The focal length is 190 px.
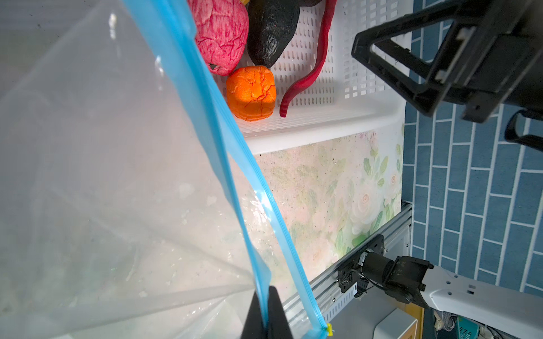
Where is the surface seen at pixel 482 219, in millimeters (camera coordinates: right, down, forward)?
(607, 88, 528)

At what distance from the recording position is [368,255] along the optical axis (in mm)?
481

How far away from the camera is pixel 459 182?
54.7 centimetres

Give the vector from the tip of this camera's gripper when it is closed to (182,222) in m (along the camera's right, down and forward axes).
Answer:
(-0.104, -0.006, 0.148)

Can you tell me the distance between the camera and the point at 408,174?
650 mm

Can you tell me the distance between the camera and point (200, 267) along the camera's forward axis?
26.4 centimetres

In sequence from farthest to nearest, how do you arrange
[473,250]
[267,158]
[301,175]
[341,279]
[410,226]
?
[410,226]
[473,250]
[341,279]
[301,175]
[267,158]

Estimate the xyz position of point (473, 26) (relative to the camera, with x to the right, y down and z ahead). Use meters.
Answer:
(0.130, -0.092, 0.119)

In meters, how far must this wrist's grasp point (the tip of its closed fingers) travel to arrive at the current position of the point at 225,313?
0.251

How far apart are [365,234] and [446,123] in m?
0.380

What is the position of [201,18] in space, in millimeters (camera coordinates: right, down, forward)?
(-53, -131, 160)

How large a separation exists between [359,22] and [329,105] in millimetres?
119

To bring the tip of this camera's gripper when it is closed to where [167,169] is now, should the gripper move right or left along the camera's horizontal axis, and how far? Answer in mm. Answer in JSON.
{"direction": "left", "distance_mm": 114}

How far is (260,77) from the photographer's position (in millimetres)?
207

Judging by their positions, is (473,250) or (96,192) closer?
(96,192)

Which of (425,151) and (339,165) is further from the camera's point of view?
(425,151)

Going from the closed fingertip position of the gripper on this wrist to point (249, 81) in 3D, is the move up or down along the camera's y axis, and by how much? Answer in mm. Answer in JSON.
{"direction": "up", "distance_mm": 154}

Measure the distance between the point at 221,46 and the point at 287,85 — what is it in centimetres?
15.1

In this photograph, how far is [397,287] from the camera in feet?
1.299

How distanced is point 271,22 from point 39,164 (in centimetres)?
25.8

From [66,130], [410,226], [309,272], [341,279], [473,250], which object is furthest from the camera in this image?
[410,226]

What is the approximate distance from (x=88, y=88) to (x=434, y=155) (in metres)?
0.792

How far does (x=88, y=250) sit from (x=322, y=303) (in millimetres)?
438

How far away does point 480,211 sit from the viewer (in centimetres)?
52.7

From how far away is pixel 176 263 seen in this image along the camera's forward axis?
0.246 metres

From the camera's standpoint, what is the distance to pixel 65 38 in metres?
0.167

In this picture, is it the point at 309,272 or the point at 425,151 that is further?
the point at 425,151
